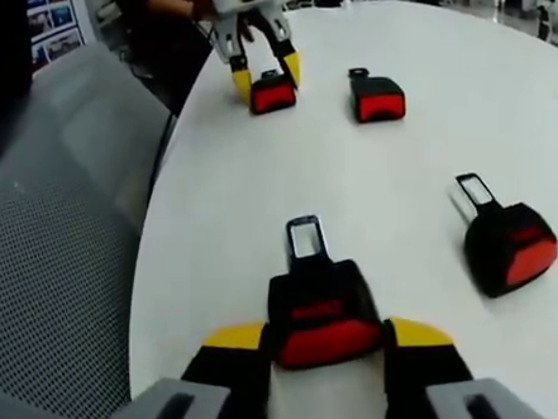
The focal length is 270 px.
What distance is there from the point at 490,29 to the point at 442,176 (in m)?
0.89

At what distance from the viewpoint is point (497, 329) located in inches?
3.68

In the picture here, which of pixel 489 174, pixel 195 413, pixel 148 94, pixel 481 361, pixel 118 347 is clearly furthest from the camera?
pixel 148 94

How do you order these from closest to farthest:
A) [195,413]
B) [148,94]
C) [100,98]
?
[195,413]
[100,98]
[148,94]

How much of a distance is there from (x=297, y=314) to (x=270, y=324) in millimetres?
14

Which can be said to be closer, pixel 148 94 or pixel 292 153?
pixel 292 153

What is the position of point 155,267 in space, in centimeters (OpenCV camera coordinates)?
(-9.4, 4.3, 18.3)

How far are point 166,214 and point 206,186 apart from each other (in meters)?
0.04

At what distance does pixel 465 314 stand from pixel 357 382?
0.07 metres

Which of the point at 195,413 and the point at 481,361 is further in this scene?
the point at 481,361

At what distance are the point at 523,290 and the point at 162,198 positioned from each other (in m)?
0.29

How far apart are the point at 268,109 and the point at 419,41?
413 millimetres

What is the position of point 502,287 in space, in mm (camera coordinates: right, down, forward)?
(110, 41, 95)

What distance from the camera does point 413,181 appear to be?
0.578ft

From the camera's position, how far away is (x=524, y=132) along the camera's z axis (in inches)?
7.13

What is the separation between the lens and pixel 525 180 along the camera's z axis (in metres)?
0.15

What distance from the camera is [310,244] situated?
0.537ft

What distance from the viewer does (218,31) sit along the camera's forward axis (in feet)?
0.91

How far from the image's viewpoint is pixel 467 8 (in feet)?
10.65

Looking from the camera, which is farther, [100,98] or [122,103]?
[122,103]

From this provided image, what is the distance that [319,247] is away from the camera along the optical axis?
159 millimetres

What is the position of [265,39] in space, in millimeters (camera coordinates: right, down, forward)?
(-56, -479, 653)

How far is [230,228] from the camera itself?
0.19m
